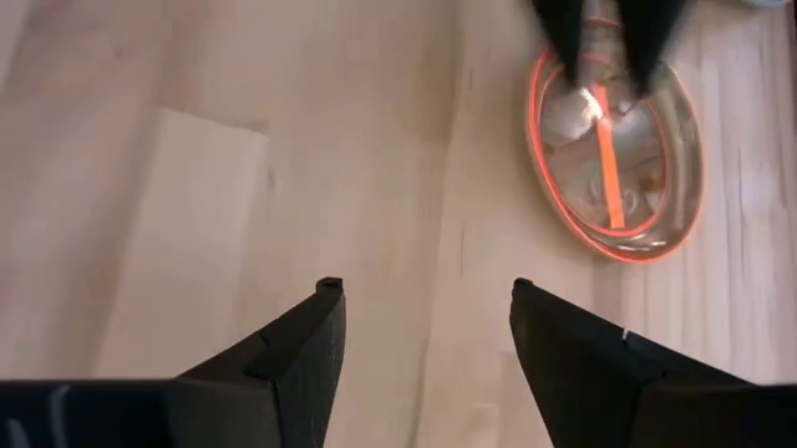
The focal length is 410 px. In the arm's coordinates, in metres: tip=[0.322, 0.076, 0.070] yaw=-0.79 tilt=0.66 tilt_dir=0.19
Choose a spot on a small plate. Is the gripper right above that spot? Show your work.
Small plate: at (617, 154)
Spot straight below the gripper: (347, 296)
Error right in the image ≈ 0.184 m
Error up in the image ≈ 0.093 m
Image right, in the arm's axes = (cos(yaw), sin(yaw)) = (cos(-0.79), sin(-0.79)) = (0.704, -0.710)
Image up, in the arm's axes = (-sin(yaw), cos(yaw)) = (0.710, 0.704)
Move = error right × image right + error up × image up = 0.184 × (0.704, -0.710) + 0.093 × (0.710, 0.704) = (0.196, -0.065) m
Target = tip + move = (0.322, 0.076) + (0.196, -0.065) = (0.518, 0.011) m
Length of the move = √(0.196² + (-0.065)²) = 0.206 m
Lined up (within 0.02 m)? 0.206 ≥ 0.02, so no
